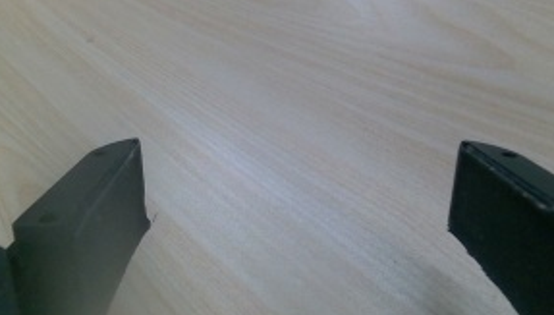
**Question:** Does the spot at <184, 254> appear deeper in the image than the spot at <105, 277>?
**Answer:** Yes.

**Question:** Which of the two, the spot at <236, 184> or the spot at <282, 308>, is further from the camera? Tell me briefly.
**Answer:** The spot at <236, 184> sits farther back.

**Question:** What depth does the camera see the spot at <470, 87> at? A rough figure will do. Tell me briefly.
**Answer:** Its depth is about 17 centimeters.

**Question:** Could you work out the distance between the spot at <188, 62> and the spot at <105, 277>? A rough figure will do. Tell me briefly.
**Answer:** approx 15 centimeters

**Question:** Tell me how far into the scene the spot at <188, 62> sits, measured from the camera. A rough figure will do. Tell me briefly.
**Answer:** It's about 22 centimeters away.

